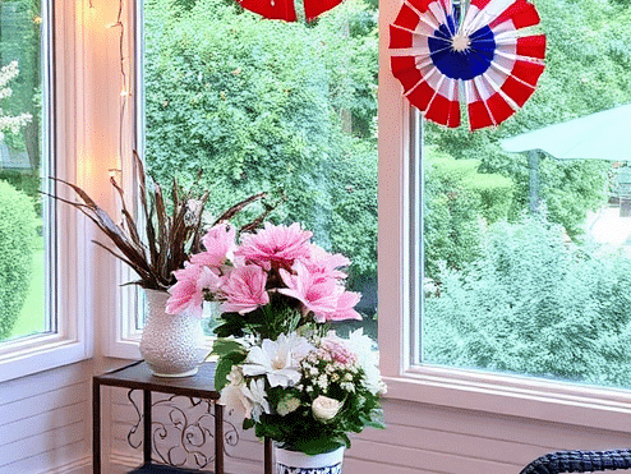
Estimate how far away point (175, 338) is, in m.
4.559
